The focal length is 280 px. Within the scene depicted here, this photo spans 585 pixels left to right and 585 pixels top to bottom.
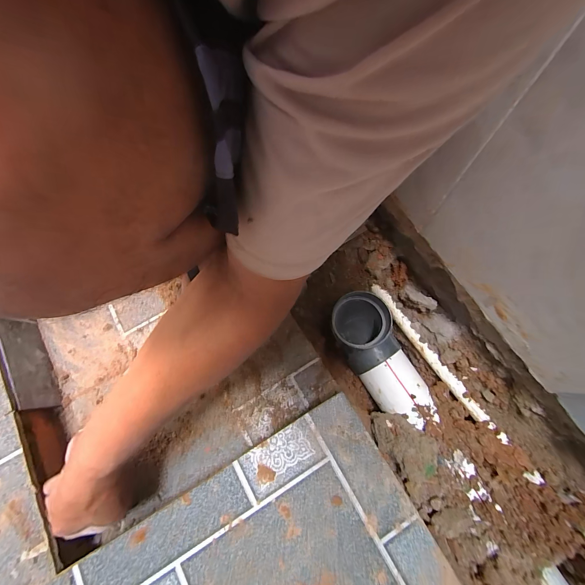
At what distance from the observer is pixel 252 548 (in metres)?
0.315

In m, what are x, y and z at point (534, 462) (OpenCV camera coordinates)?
(0.348, 0.244, 0.406)

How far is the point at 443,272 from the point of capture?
0.432 metres

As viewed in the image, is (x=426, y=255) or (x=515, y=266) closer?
(x=515, y=266)

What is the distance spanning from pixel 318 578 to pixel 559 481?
0.356m

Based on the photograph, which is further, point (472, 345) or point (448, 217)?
point (472, 345)

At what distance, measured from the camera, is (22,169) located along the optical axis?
0.078 m

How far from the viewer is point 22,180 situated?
3.11 inches

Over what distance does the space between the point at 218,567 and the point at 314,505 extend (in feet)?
0.400

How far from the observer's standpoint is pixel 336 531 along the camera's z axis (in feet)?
1.045

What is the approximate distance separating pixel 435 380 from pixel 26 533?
0.587 meters

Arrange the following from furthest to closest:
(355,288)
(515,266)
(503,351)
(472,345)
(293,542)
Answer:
(355,288)
(472,345)
(503,351)
(293,542)
(515,266)

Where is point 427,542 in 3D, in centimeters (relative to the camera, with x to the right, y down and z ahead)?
(15.0, 27.7, 31.3)

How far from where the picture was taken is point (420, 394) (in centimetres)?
45.2

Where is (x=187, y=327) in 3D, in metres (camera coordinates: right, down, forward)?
(-0.092, 0.031, 0.247)

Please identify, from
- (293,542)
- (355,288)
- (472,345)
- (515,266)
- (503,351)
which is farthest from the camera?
(355,288)

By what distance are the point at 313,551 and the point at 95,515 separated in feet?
0.769

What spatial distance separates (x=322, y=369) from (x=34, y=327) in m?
0.475

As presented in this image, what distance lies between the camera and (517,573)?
39.4 cm

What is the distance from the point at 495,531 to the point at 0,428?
2.243 feet

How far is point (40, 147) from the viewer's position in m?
0.079

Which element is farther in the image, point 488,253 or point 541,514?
point 541,514

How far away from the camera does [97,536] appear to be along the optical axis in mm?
381
